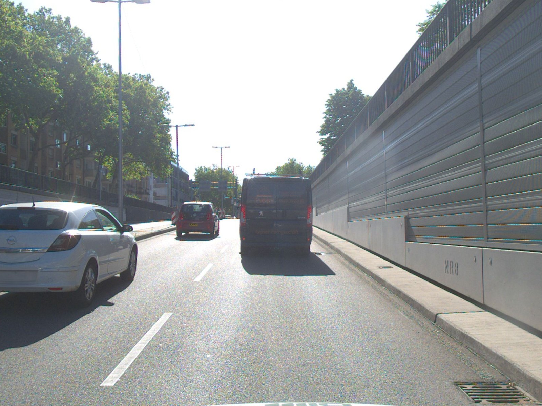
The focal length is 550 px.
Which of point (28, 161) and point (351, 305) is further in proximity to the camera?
point (28, 161)

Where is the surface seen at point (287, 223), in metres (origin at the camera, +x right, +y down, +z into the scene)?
(0.43, 0.53, 14.56)

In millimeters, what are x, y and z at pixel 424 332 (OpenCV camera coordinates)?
(1830, 1472, 6501)

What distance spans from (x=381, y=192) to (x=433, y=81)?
201 inches

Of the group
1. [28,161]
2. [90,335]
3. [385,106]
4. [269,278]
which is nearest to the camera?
[90,335]

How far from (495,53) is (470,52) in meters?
0.82

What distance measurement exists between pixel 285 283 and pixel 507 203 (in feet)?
15.6

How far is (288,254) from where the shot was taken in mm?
16014

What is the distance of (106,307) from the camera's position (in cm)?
793

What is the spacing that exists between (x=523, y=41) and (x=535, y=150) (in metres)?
1.20

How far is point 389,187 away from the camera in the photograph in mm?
12841

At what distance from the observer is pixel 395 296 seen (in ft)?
29.5

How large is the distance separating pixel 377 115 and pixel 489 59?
8388mm

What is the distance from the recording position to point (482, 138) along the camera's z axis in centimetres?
720

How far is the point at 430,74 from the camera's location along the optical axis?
909 cm

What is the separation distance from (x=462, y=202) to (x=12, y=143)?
6066cm

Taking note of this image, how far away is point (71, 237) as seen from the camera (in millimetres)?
7148

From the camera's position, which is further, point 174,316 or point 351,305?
point 351,305

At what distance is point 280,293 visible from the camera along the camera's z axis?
9109 millimetres

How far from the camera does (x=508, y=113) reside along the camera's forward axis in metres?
6.45

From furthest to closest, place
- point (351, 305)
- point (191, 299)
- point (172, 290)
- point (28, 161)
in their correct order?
point (28, 161)
point (172, 290)
point (191, 299)
point (351, 305)

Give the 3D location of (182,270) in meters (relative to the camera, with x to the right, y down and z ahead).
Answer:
(-1.95, 1.43, 12.14)

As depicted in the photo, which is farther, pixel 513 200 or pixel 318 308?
pixel 318 308
